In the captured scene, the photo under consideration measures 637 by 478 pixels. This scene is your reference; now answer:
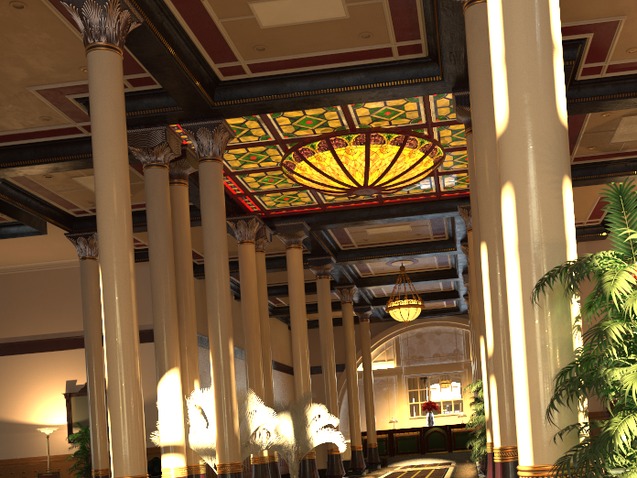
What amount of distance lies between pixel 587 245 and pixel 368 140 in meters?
10.4

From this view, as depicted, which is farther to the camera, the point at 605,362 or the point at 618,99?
the point at 618,99

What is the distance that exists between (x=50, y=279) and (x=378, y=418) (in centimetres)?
1556

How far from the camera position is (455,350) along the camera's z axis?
107ft

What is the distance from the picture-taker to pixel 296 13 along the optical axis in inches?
407

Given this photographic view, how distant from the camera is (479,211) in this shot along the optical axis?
8.11 m

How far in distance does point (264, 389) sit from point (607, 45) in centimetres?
965

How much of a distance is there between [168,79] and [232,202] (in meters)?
6.11

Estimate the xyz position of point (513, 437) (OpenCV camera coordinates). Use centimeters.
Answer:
(190, 188, 741)

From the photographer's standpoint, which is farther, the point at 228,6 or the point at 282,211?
the point at 282,211

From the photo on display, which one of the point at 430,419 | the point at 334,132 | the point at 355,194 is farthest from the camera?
the point at 430,419

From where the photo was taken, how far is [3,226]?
705 inches

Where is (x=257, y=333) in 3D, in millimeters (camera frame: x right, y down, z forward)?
(-1259, 1947, 16699)

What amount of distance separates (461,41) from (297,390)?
8.90m

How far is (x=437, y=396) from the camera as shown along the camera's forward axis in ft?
106

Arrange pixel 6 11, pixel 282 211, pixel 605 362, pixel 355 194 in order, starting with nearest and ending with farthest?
pixel 605 362 < pixel 6 11 < pixel 355 194 < pixel 282 211

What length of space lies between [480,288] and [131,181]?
7501mm

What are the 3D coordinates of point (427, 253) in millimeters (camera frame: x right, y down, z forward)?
(2885, 358, 21476)

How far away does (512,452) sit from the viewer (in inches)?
290

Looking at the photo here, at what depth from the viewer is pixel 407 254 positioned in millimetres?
21556

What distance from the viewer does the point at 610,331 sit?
9.94 feet

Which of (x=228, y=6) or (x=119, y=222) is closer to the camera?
(x=119, y=222)

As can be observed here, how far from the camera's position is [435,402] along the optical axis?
2966 cm
